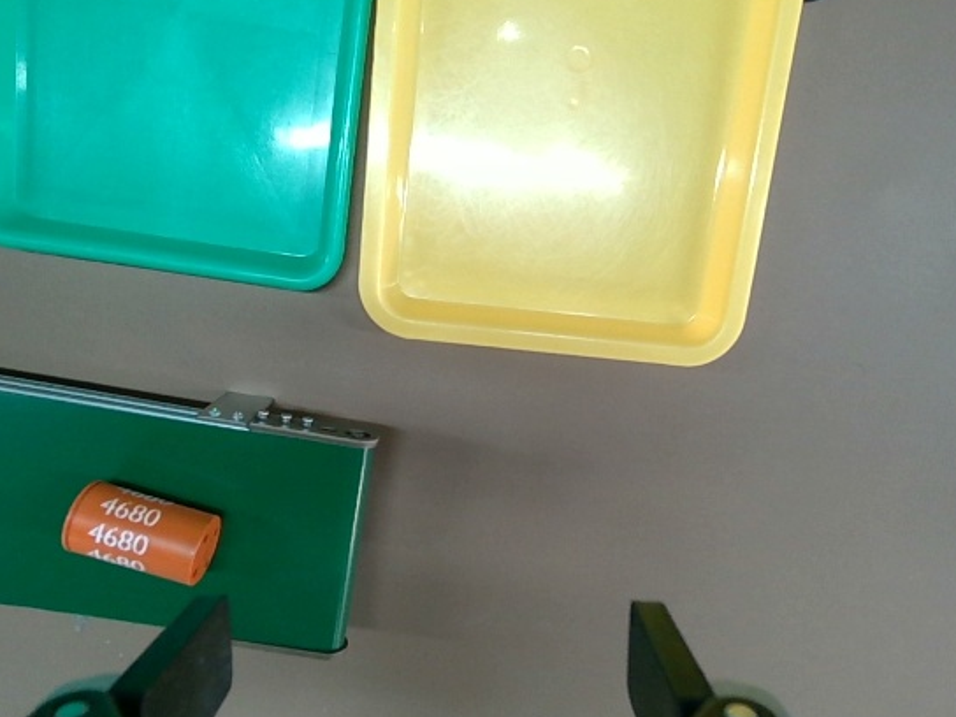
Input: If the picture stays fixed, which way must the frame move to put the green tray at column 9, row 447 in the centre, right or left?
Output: left
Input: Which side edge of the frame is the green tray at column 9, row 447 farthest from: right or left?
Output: right
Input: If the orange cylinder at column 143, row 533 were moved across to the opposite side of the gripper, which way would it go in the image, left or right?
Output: right
